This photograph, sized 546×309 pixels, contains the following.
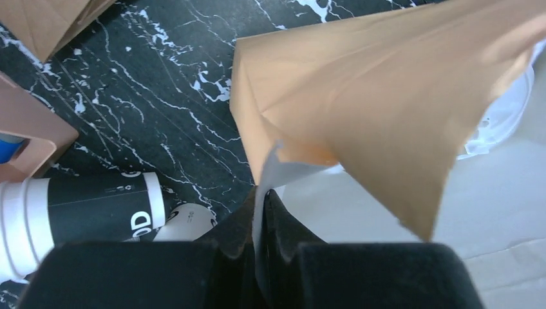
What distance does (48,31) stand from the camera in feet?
0.752

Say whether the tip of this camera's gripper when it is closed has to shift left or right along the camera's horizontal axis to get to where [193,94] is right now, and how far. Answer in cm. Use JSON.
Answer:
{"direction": "left", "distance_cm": 7.7}

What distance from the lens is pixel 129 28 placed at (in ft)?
0.879

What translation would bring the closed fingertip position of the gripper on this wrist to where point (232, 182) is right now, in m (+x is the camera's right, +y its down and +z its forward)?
(-0.041, 0.013, 0.193)

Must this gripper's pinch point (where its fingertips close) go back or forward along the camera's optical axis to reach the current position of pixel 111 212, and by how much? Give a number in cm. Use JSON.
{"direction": "forward", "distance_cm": 10.8}

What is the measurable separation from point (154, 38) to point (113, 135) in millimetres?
115

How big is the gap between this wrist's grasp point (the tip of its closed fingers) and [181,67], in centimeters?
19.6

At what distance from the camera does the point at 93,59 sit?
0.902ft

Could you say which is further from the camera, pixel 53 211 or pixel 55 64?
pixel 55 64

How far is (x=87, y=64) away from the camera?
0.906ft

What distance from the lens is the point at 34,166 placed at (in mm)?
289

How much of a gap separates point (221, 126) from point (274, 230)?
0.792 feet

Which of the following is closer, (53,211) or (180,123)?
(53,211)

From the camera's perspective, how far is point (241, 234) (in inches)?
3.21

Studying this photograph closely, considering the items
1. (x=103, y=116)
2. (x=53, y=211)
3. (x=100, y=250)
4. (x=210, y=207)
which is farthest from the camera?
(x=210, y=207)

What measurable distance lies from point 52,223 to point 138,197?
69 mm

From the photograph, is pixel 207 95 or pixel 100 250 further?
pixel 207 95

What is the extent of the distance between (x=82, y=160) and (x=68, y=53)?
4.54 inches

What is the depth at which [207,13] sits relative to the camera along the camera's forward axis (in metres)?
0.270

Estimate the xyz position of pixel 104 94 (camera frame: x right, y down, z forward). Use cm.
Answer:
(-17.1, -6.6, 28.8)

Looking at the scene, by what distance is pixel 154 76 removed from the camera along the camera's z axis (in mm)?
287

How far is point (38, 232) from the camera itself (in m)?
0.226

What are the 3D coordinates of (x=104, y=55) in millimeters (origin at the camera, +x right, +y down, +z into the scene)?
(-163, -102, 275)

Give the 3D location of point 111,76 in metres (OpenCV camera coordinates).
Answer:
(-0.161, -0.082, 0.283)

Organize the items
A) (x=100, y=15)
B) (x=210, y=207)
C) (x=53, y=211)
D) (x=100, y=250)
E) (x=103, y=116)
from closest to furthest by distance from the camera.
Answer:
(x=100, y=250)
(x=53, y=211)
(x=100, y=15)
(x=103, y=116)
(x=210, y=207)

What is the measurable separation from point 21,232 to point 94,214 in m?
0.051

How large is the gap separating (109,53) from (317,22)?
0.691ft
